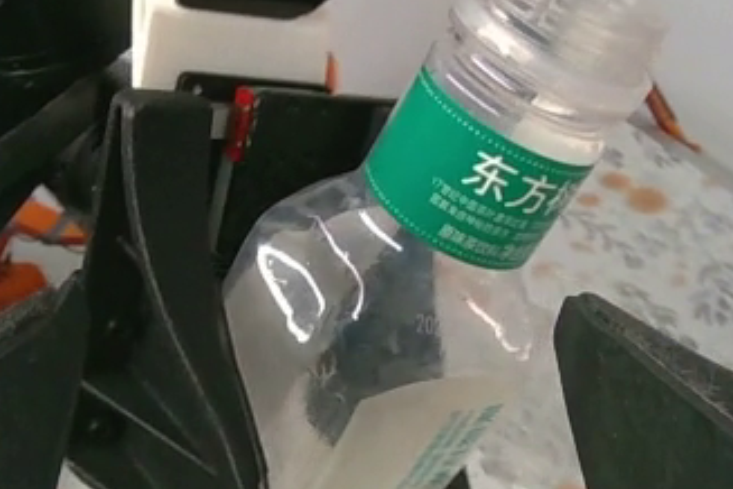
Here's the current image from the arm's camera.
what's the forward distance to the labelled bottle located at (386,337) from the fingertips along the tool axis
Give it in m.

0.012m from the fingertips.

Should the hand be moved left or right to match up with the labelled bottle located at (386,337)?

For the labelled bottle located at (386,337), it's right.

